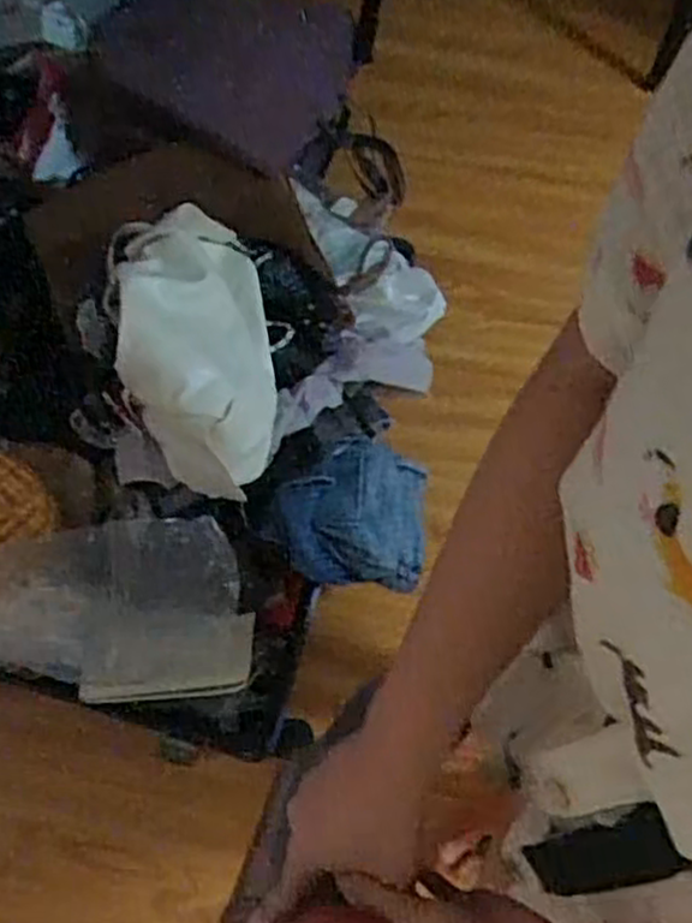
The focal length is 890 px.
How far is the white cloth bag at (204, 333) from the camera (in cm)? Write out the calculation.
Edge pixels: (182, 204), (229, 500)
True size: about 36.7 cm
Size in the image = sqrt((229 - 182)^2 + (500 - 204)^2) = 300 px
Depth = focal length * true size / size in the image = 890 * 36.7 / 300 = 108.9 cm
